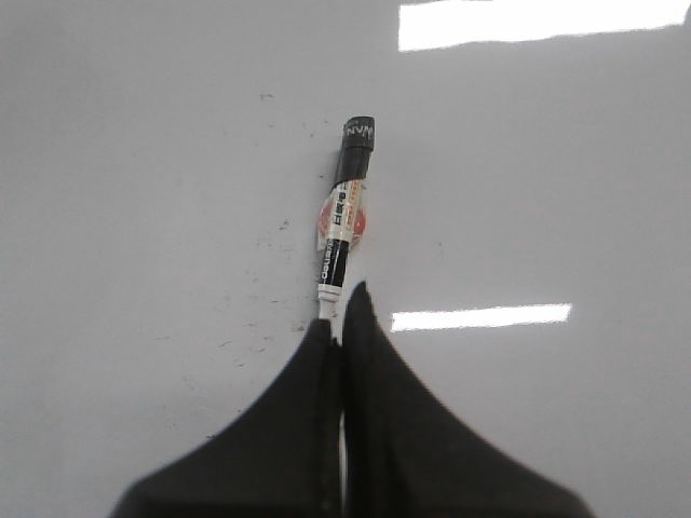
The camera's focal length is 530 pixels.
[request] I want to know how far pixel (327, 464) is from the camera.
[reply] 2.6 inches.
[request] Pixel (554, 408) to pixel (267, 455), how far?
[reply] 11.7 inches.
[request] Depth reading at pixel (267, 455)?
[reply] 2.6 inches.
